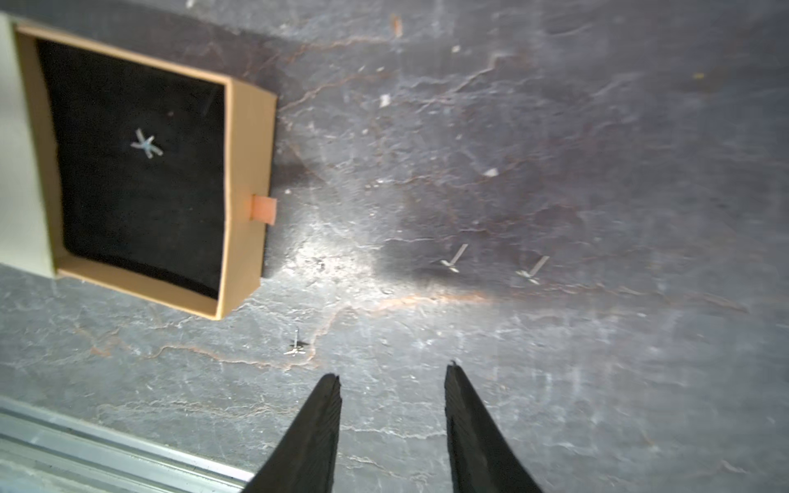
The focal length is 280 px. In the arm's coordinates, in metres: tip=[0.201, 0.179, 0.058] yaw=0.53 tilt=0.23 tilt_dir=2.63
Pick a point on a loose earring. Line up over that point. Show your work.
Loose earring: pixel (296, 344)
Going straight down, the gripper lands at: (401, 316)
Error right in the image ≈ -0.059 m
Error up in the image ≈ -0.022 m
Image right, in the arm's axes = (cos(yaw), sin(yaw)) = (cos(0.53), sin(0.53)) = (0.863, 0.506)
Image up, in the arm's axes = (-sin(yaw), cos(yaw)) = (-0.506, 0.863)
Move = error right × image right + error up × image up = -0.059 × (0.863, 0.506) + (-0.022) × (-0.506, 0.863) = (-0.040, -0.049) m
Goal = tip + move = (0.201, 0.179) + (-0.040, -0.049) = (0.161, 0.130) m
Length of the move = √((-0.040)² + (-0.049)²) = 0.063 m
Lined up already (within 0.02 m)? 0.063 ≥ 0.02, so no
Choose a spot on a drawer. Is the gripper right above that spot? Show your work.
Drawer: pixel (250, 141)
Going straight down, the gripper lands at: (401, 316)
Error right in the image ≈ -0.058 m
Error up in the image ≈ 0.079 m
Image right, in the arm's axes = (cos(yaw), sin(yaw)) = (cos(0.53), sin(0.53)) = (0.863, 0.506)
Image up, in the arm's axes = (-sin(yaw), cos(yaw)) = (-0.506, 0.863)
Move = error right × image right + error up × image up = -0.058 × (0.863, 0.506) + 0.079 × (-0.506, 0.863) = (-0.090, 0.039) m
Goal = tip + move = (0.201, 0.179) + (-0.090, 0.039) = (0.111, 0.218) m
Length of the move = √((-0.090)² + 0.039²) = 0.098 m
Lined up (within 0.02 m)? 0.098 ≥ 0.02, so no
